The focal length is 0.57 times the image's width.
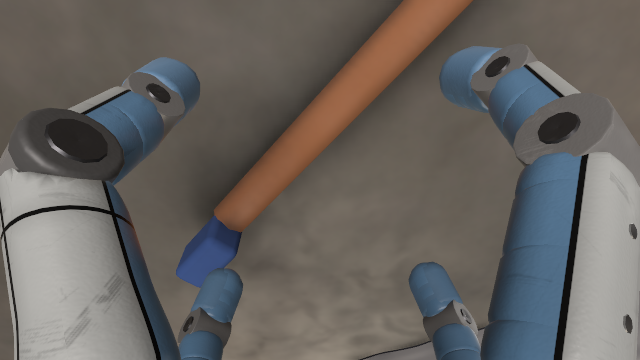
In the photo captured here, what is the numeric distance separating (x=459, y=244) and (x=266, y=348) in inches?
6.52

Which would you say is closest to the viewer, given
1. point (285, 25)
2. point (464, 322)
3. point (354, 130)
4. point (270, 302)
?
point (464, 322)

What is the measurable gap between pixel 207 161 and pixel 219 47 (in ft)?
0.193

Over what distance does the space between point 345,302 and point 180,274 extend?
0.116 m

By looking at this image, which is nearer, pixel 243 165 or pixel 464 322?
pixel 464 322

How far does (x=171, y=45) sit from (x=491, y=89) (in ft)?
0.437

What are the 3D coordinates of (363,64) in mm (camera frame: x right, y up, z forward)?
(17, 46, 147)

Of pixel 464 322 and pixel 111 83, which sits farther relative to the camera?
pixel 111 83

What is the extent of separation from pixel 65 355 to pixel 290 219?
0.568ft

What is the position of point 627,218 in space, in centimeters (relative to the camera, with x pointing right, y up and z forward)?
(4.1, -0.5, 4.9)

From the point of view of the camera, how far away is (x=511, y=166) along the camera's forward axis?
19.5cm

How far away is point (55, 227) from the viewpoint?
4.8 centimetres

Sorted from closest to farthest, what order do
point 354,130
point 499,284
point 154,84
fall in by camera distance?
point 499,284 → point 154,84 → point 354,130

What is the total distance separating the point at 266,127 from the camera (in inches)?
7.12

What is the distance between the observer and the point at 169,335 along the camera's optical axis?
0.162 feet

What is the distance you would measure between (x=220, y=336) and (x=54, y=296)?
3.78 inches

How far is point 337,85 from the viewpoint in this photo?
0.154m

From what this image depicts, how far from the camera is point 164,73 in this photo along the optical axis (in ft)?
0.293

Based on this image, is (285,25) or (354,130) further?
(354,130)

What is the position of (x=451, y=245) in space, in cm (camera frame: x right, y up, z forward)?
(8.0, -4.0, 22.7)

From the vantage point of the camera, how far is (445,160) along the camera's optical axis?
19.3cm

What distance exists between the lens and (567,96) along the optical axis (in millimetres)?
61

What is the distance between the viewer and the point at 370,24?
155 millimetres
